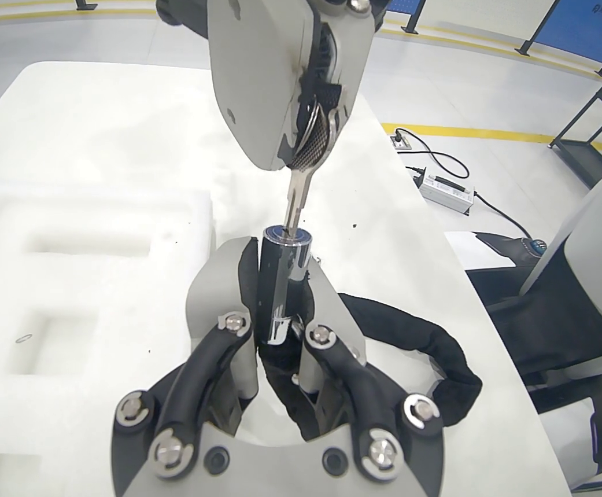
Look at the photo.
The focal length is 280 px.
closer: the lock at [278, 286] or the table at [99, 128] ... lock
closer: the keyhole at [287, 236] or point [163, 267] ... keyhole at [287, 236]
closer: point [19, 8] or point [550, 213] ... point [550, 213]
